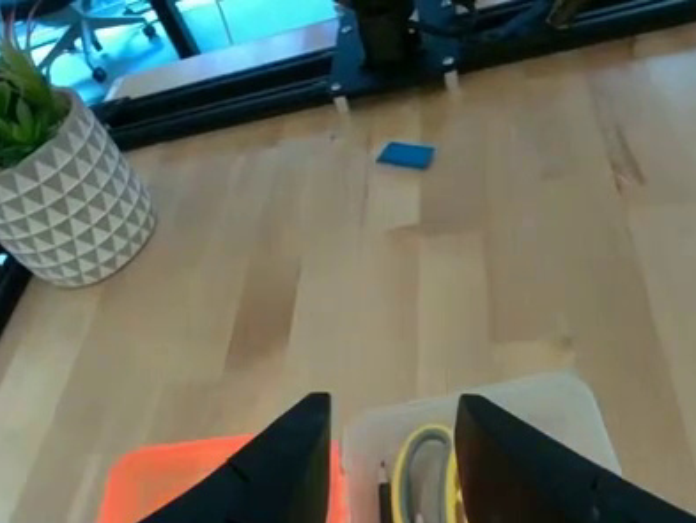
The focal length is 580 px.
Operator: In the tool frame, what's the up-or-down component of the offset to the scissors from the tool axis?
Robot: down 129mm
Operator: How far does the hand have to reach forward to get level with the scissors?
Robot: 165mm
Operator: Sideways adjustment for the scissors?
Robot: right 35mm
